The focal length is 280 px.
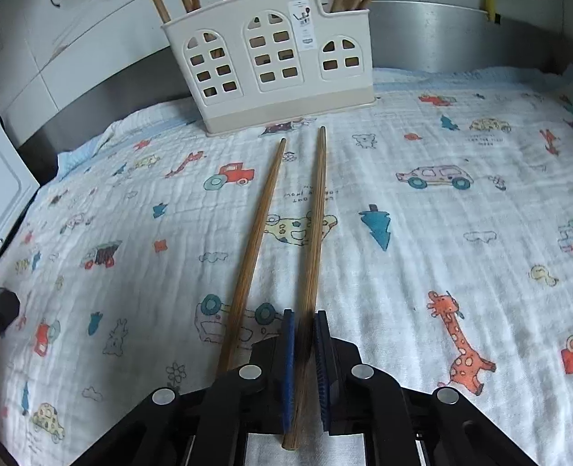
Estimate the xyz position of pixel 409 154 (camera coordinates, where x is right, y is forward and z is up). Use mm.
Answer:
(95, 197, 62)

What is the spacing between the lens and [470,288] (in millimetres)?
117

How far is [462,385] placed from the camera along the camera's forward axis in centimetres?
8.8

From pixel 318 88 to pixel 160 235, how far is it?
0.655ft

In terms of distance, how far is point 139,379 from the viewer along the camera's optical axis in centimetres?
12.4

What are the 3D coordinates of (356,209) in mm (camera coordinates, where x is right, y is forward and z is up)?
(43, 168, 15)

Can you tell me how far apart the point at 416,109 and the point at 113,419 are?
354mm

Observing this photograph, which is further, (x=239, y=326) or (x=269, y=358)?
(x=239, y=326)

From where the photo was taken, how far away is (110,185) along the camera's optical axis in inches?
11.40

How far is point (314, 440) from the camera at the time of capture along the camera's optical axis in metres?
0.090

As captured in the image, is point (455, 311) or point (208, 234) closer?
point (455, 311)

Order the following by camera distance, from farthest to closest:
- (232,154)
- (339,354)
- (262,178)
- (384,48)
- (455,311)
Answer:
(384,48) > (232,154) > (262,178) > (455,311) > (339,354)

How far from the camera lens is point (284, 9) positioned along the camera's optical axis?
187 millimetres

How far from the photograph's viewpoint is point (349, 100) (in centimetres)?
26.1

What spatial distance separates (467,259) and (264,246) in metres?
0.117

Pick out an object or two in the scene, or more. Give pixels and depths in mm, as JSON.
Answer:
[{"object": "cream utensil holder", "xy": [275, 59], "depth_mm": 226}]

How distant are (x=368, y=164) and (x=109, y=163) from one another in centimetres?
35.6

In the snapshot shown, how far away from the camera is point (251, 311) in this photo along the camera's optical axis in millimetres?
138
